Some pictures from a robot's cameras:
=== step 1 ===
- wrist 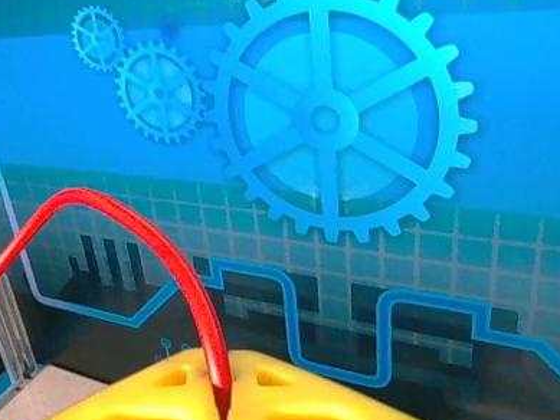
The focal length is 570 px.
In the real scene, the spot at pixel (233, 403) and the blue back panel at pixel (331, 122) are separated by 53.0cm, point to point.
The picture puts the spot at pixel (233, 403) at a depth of 7.5cm.
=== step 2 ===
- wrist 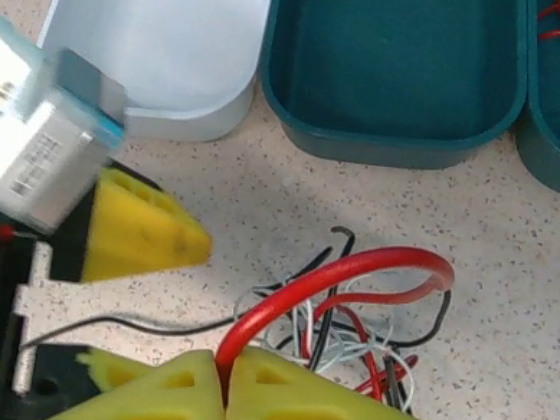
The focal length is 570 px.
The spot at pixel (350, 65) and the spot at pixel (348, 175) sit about 9.1cm from each other.
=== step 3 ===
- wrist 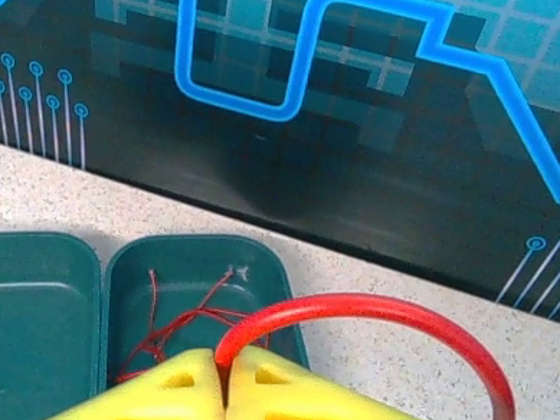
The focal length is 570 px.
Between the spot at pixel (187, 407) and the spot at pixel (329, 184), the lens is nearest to the spot at pixel (187, 407).
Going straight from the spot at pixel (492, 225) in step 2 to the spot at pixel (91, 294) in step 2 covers 27.8cm.
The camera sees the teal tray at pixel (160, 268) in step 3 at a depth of 55.1cm.
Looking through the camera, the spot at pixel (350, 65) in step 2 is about 43.7cm away.
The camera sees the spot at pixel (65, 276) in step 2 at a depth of 25.2cm.
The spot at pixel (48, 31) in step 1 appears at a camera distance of 67.3cm.
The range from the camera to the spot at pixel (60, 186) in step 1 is 79.0cm.
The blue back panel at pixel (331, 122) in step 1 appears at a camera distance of 58.9cm.
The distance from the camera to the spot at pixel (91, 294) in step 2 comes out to 38.7cm.
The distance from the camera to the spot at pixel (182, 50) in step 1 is 61.5cm.
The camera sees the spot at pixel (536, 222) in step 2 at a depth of 39.4cm.
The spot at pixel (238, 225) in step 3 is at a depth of 65.3cm.
